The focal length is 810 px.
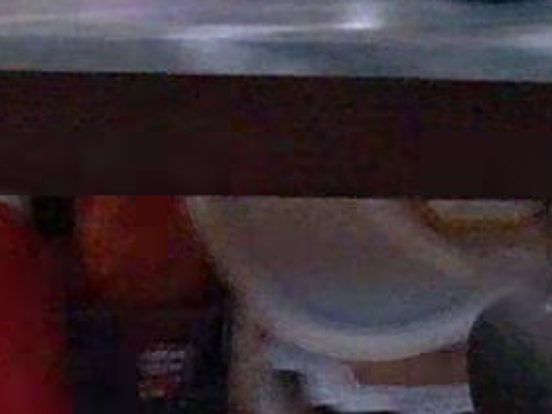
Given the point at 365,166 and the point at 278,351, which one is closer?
the point at 365,166

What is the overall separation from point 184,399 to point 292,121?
2.388 ft

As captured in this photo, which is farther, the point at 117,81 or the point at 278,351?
the point at 278,351

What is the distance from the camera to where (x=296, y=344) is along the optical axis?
83.1cm

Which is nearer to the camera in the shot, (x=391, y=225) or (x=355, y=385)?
(x=355, y=385)

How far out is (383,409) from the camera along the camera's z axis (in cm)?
80.7

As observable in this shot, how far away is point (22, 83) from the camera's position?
329mm

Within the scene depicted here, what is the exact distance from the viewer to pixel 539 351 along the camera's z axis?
0.290ft

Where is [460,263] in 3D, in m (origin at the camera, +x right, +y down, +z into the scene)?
(0.204, 0.066, 0.934)

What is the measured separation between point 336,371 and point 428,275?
16.5cm

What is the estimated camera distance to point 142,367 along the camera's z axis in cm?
98.0

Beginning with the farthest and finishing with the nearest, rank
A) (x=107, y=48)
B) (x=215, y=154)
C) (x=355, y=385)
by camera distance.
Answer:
(x=355, y=385) > (x=215, y=154) > (x=107, y=48)

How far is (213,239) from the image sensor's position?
0.902 meters

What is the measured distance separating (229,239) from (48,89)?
561 mm

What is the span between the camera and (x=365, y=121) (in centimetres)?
37.8

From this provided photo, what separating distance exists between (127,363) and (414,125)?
675mm

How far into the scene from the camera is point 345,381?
2.676 ft

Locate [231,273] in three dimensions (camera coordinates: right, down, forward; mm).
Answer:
(-49, 73, 873)

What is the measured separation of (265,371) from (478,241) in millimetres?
301

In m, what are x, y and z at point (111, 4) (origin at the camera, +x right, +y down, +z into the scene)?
(-0.071, -0.086, 0.350)

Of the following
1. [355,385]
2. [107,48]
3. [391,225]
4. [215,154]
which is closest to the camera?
[107,48]

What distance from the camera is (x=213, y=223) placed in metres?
0.905

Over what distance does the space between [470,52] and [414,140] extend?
5.2 centimetres
